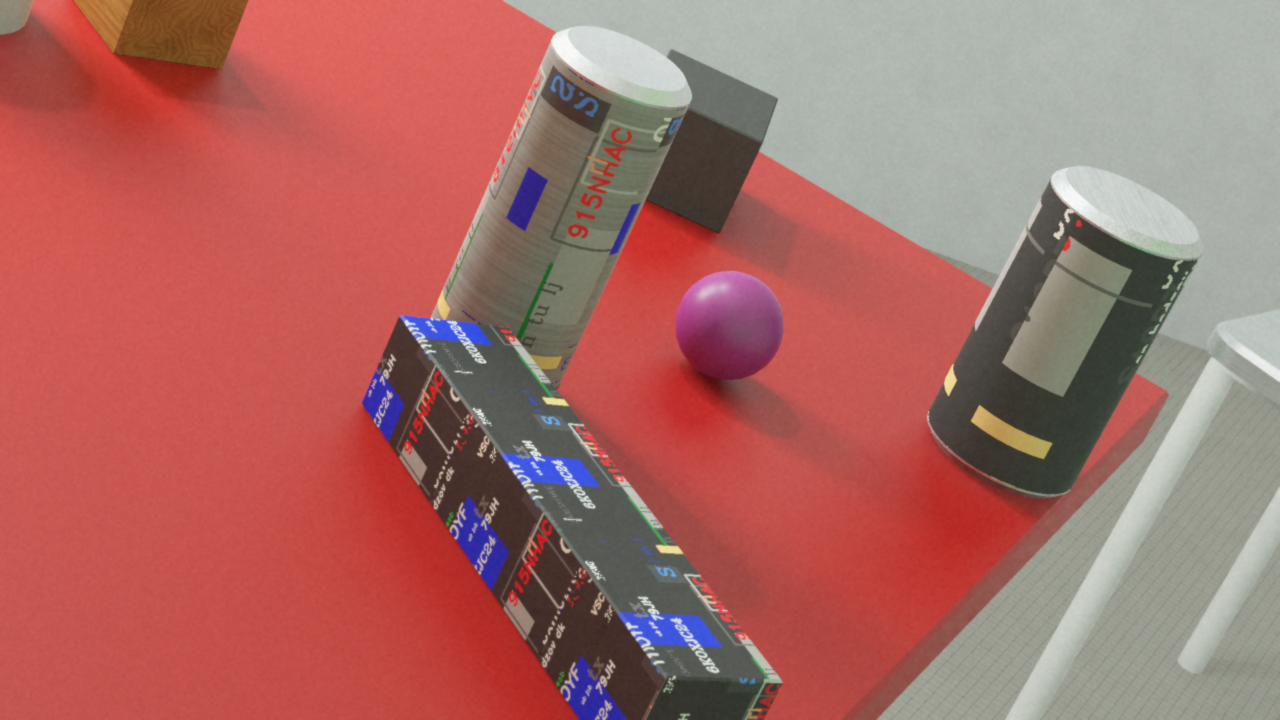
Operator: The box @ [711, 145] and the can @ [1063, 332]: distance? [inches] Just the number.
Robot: 8.1
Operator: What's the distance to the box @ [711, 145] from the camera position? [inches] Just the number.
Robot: 50.3
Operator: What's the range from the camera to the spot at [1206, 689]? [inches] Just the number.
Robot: 120.0
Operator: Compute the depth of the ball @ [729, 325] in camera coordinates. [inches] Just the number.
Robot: 44.6
